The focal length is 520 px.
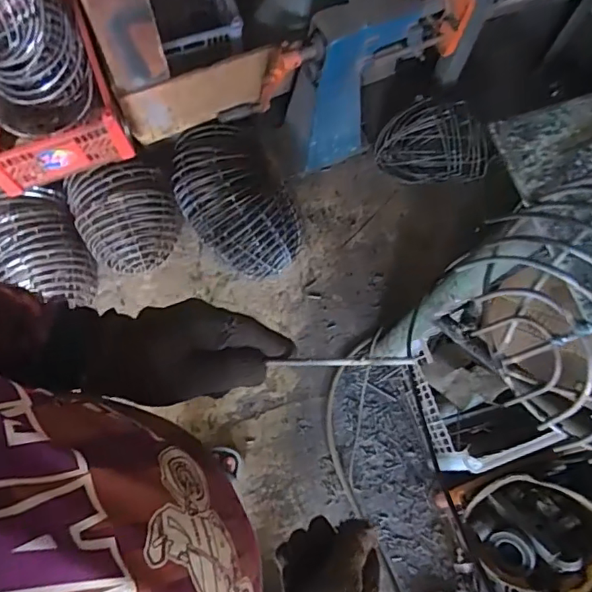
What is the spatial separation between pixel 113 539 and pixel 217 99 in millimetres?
1258

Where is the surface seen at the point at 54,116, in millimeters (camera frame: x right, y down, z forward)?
(-582, -432, 1258)

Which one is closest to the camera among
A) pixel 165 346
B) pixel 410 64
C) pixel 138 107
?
pixel 165 346

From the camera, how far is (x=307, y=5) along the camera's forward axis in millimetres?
1201

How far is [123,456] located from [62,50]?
1.211 m

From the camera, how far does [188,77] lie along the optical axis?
1222 mm

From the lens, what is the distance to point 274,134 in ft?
4.949

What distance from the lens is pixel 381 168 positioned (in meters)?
1.467

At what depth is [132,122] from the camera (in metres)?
1.280

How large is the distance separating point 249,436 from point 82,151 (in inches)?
30.68

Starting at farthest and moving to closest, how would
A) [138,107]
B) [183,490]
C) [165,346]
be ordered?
1. [138,107]
2. [165,346]
3. [183,490]

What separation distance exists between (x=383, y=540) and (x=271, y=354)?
0.955 metres

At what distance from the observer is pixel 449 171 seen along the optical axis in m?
1.416

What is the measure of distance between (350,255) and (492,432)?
0.565 meters

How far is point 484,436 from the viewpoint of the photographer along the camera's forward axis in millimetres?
1094

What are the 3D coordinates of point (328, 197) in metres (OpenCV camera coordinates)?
(0.092, -0.276, 1.464)

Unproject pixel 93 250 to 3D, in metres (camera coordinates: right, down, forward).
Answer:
(-0.499, -0.112, 1.288)

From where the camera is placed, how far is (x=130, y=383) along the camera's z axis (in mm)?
376

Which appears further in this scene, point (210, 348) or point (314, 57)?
point (314, 57)

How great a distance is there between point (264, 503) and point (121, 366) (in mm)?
927

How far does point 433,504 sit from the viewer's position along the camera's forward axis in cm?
118.2

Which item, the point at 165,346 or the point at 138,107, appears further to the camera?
the point at 138,107

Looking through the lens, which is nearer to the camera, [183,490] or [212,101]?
[183,490]
